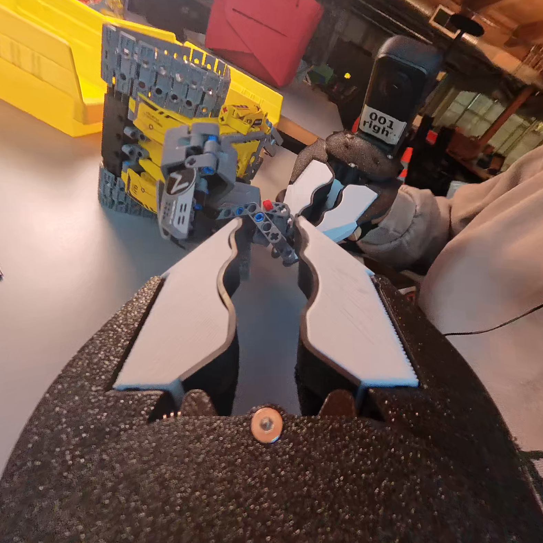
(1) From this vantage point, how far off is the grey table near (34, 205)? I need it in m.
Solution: 0.240m
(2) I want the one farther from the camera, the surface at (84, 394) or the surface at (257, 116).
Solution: The surface at (257, 116)
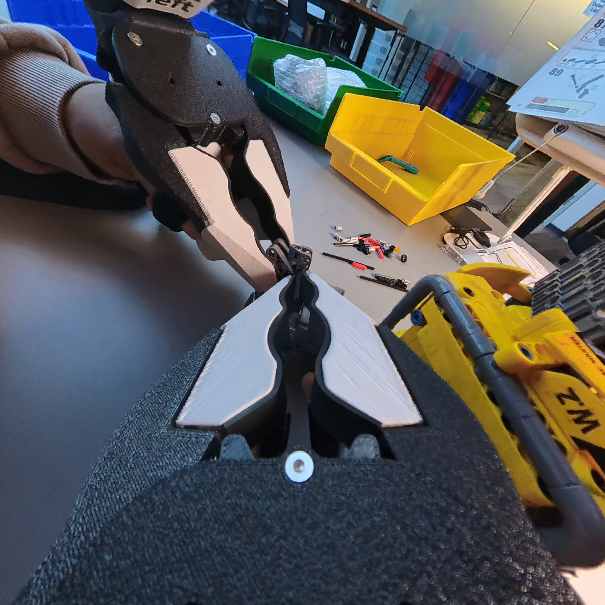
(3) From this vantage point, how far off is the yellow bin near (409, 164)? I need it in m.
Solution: 0.595m
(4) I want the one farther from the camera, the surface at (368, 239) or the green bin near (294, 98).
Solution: The green bin near (294, 98)
